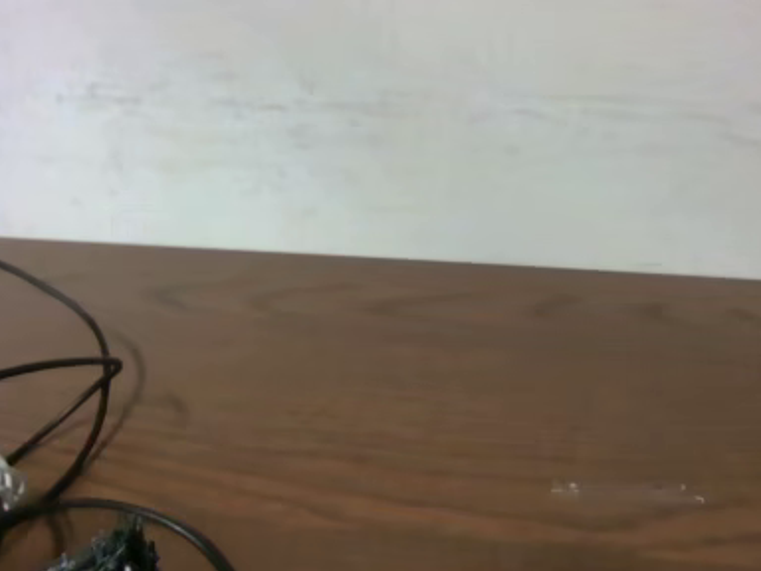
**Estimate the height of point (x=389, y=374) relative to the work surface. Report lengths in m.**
0.000 metres

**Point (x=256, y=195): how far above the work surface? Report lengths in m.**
0.057 metres

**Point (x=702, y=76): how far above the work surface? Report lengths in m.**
0.170 metres

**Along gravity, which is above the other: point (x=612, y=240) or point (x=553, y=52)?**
point (x=553, y=52)

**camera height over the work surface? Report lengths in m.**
0.250 metres

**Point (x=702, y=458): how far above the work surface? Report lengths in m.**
0.000 metres

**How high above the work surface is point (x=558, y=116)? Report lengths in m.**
0.136 metres

